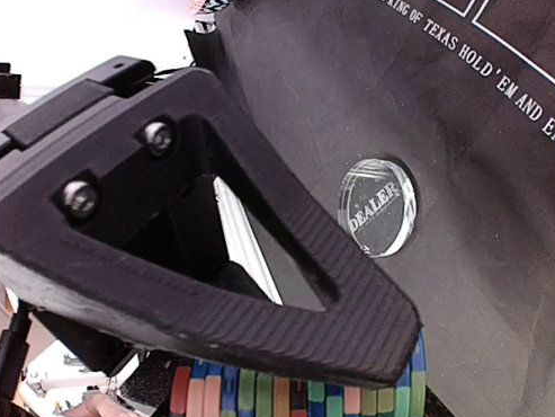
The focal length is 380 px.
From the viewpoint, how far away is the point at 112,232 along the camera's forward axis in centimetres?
7.2

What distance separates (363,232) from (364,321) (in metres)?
0.184

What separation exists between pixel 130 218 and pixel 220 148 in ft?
0.079

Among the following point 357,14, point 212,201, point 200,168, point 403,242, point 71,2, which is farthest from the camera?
point 71,2

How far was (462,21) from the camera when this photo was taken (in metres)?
0.172

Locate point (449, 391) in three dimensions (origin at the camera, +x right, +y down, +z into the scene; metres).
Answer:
(0.092, 0.099, 0.176)

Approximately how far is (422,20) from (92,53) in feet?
1.903

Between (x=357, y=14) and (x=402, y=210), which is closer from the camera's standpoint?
(x=402, y=210)

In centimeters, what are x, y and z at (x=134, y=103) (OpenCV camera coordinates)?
(-3.1, -2.2, 7.7)

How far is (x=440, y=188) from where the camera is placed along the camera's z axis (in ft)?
0.623

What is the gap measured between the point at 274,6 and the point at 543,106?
0.297m

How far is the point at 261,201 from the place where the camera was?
0.075 m

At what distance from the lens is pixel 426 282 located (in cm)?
19.7

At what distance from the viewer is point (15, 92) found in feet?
0.557

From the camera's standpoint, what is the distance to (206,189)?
11.7 centimetres

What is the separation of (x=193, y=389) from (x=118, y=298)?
26 mm

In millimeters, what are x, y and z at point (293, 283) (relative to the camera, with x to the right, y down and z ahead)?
(13, 61, 309)

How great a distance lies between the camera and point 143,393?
0.355 feet

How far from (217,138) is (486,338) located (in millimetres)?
160

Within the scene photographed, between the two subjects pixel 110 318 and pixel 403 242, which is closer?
pixel 110 318

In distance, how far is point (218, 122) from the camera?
81 millimetres

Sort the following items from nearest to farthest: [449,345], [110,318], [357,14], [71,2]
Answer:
[110,318]
[449,345]
[357,14]
[71,2]

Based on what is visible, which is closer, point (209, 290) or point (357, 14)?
point (209, 290)
